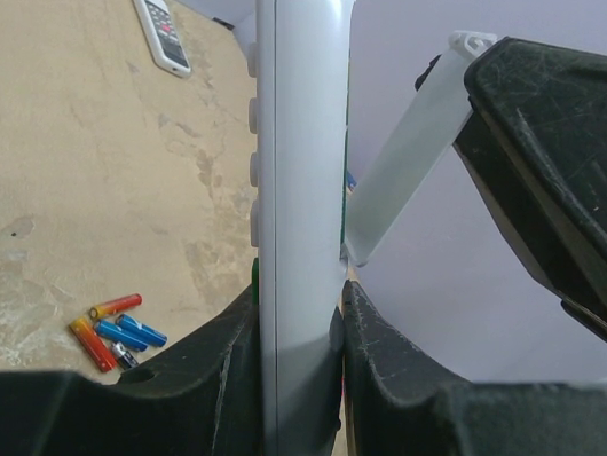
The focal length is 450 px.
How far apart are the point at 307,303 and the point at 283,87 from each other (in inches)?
1.74

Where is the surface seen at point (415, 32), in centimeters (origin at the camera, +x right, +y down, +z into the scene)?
(19.6, -34.4, 76.3)

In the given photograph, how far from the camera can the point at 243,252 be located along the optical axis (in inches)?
21.38

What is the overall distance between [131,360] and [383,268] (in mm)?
550

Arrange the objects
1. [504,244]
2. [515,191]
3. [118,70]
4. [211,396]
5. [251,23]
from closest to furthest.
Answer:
[211,396] < [515,191] < [118,70] < [504,244] < [251,23]

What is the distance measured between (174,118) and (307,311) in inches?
20.00

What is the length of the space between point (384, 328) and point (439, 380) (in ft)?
0.097

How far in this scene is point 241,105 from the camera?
2.412ft

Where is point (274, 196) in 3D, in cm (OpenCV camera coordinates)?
(-0.6, -0.6, 8.9)

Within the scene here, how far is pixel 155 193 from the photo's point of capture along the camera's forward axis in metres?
0.463

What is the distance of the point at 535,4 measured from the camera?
2.232 feet

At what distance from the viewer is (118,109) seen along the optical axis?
47.7cm

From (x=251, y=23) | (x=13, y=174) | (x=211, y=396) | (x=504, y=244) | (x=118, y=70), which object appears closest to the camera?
(x=211, y=396)

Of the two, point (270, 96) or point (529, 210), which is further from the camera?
point (529, 210)

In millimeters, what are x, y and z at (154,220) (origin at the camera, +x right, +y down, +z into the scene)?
(-145, -7, 443)

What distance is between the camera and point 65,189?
37.5cm

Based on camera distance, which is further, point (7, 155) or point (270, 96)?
point (7, 155)

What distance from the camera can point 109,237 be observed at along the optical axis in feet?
1.275

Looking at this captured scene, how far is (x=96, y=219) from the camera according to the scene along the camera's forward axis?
38.7 centimetres

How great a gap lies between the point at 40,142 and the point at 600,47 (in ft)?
2.476

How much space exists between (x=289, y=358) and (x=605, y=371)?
778mm

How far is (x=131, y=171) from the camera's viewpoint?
449 mm

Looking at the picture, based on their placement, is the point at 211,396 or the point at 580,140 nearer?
the point at 211,396
